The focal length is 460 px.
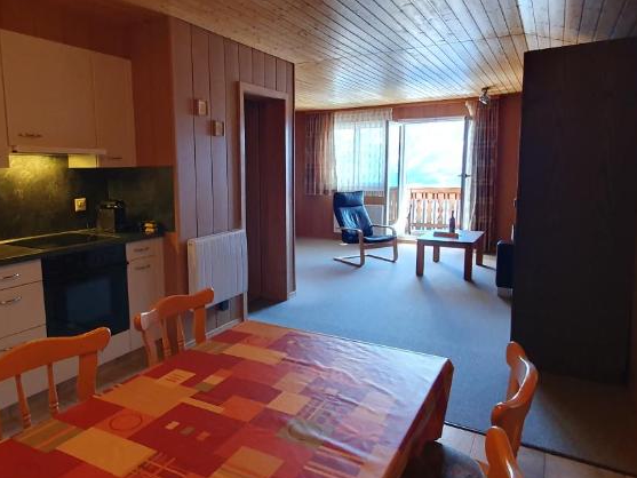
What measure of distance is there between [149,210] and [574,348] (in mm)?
3040

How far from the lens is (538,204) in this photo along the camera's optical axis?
313 centimetres

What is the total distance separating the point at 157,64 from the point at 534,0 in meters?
2.44

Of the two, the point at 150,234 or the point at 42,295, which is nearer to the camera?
the point at 42,295

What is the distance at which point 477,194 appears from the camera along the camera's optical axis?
7.33m

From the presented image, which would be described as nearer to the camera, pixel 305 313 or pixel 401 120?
pixel 305 313

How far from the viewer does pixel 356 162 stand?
8.19 meters

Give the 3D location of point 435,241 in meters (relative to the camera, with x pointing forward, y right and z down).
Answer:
(5.62, 1.32, 0.03)

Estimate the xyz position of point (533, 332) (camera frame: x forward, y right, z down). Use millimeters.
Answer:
(3227, 1387, 614)

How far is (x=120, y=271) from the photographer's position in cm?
292

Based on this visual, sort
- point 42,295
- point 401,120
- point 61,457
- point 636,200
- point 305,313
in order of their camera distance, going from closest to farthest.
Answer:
point 61,457 → point 42,295 → point 636,200 → point 305,313 → point 401,120

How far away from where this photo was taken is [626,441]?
2.51 meters

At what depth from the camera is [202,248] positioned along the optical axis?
3.37 meters

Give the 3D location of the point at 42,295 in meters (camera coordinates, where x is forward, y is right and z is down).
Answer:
(2.45, -1.58, 0.32)

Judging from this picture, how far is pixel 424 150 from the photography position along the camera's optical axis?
7.90 m

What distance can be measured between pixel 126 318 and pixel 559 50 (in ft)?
10.6

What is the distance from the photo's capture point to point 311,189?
8.51m

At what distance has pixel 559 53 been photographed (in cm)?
299

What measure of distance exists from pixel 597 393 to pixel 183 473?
9.36 ft

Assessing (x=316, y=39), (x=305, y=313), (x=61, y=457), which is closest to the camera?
(x=61, y=457)

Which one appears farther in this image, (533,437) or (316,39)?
(316,39)

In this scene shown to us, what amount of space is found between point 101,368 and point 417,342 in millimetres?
2366

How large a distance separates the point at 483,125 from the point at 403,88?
173cm
